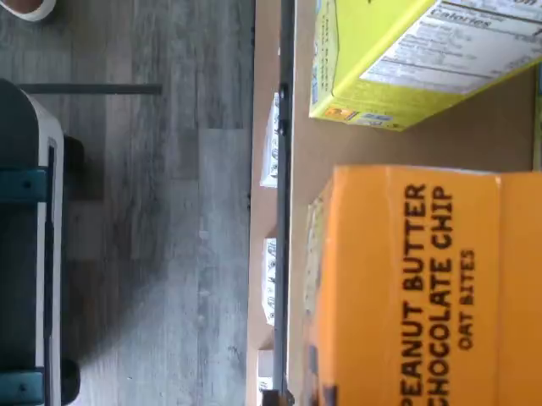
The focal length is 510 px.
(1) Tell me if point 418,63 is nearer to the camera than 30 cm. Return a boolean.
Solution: true
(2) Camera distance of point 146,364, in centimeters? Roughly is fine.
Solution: 94 cm
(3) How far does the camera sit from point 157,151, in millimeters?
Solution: 963 mm
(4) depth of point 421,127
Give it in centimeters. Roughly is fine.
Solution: 26 cm
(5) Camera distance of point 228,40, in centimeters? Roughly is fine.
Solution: 98 cm
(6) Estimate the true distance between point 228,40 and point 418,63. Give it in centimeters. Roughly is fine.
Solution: 88 cm
